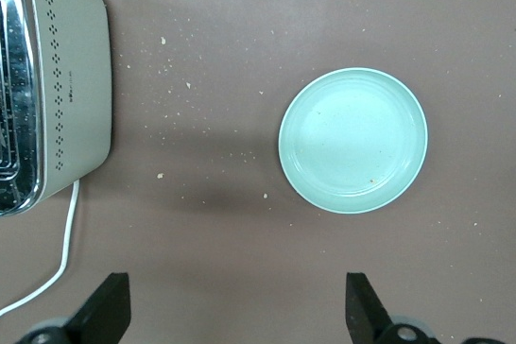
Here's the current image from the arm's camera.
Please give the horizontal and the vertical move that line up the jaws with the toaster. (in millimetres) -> left: 185 millimetres and up: 105 millimetres
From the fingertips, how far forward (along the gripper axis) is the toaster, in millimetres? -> 200 millimetres
